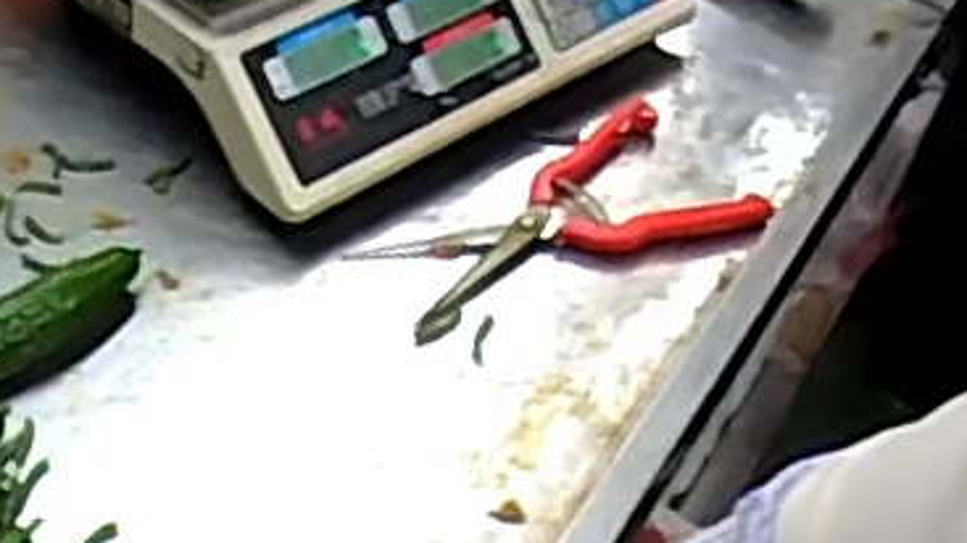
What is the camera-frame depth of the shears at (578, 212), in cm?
80.0
